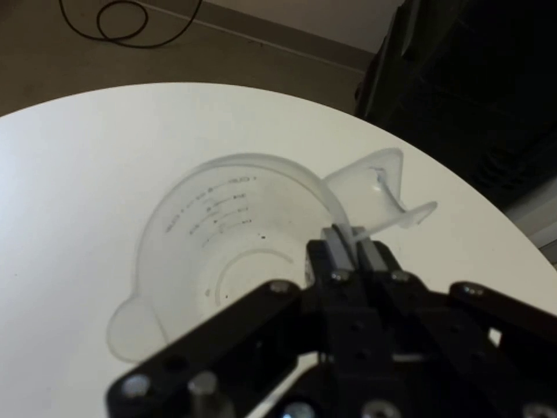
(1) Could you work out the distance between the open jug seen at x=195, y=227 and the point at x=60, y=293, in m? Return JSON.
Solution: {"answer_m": 0.282}
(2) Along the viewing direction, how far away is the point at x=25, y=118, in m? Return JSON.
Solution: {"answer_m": 0.492}
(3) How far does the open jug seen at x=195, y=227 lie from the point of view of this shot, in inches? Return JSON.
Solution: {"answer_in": 8.2}
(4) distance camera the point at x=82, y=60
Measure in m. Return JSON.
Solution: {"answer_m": 1.462}
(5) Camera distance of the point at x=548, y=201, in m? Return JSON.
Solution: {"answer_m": 0.870}
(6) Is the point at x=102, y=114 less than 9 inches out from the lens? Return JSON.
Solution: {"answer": false}
